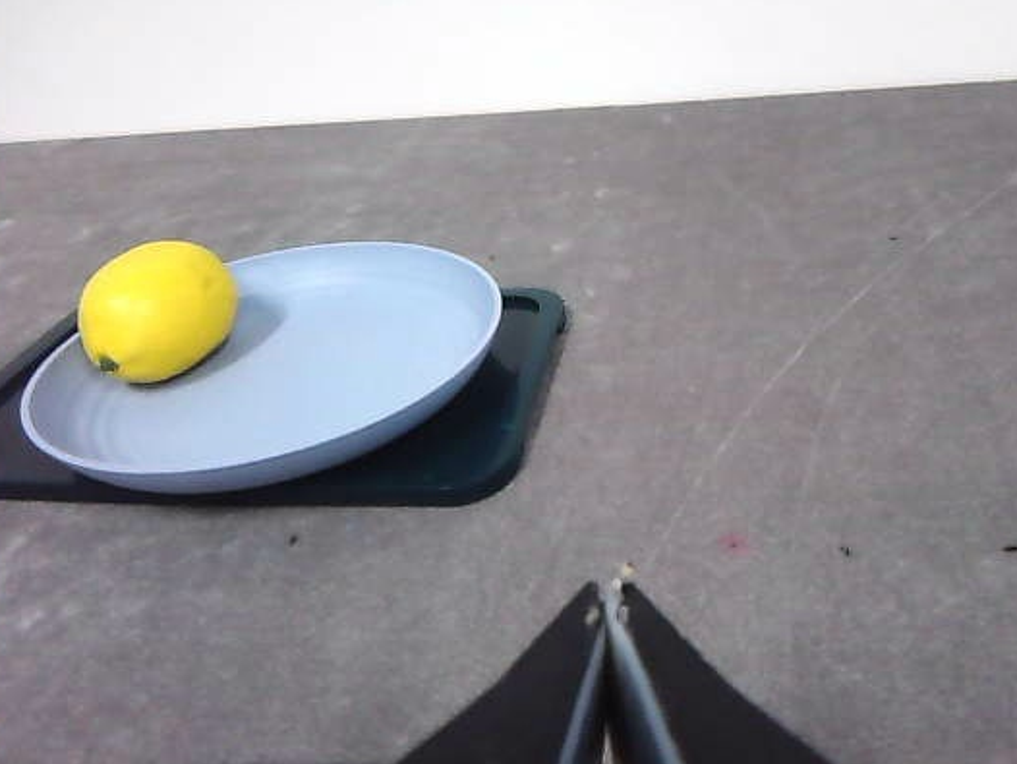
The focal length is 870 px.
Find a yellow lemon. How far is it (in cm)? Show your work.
Position in the image: (157, 310)
Opposite edges: (127, 252), (186, 369)
Size in the image = sqrt((186 - 127)**2 + (369 - 252)**2) = 131 px
True size ~ 5.7 cm
Depth = focal length * true size / size in the image = 870 * 5.7 / 131 = 37.9 cm
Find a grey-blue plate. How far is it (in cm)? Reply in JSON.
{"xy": [321, 370], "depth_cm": 39.9}
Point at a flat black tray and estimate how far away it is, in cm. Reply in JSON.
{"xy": [499, 420], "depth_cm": 35.9}
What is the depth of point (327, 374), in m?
0.40
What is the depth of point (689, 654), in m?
0.10
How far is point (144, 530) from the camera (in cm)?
33.2
